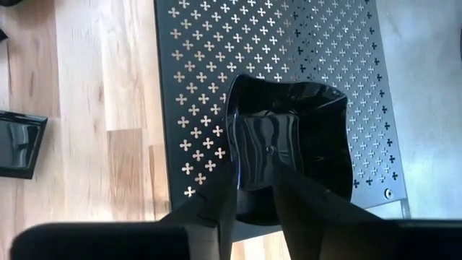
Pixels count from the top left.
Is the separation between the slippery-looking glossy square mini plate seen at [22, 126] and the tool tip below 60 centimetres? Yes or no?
Yes

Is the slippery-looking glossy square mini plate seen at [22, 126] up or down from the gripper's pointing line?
Down

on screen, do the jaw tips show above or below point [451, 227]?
Above

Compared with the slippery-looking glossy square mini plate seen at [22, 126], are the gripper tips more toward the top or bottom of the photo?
Bottom

